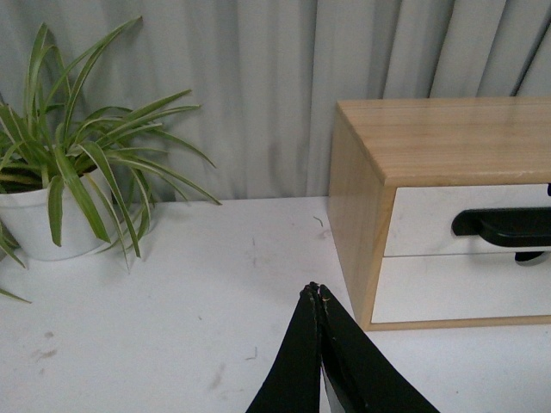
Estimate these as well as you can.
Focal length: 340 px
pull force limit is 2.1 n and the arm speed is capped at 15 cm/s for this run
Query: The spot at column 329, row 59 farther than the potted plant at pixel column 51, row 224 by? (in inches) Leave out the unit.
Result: 6.1
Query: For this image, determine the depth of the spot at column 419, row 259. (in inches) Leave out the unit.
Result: 13.6
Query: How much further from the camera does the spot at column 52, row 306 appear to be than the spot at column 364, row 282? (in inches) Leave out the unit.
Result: 2.9
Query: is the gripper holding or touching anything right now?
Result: no, nothing
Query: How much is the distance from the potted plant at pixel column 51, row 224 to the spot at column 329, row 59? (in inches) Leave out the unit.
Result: 17.1
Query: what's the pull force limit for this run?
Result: 2.1 n
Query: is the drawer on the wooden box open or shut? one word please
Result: shut
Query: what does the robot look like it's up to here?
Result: it seems to be approaching a small wooden cabinet, maybe to open its drawer.
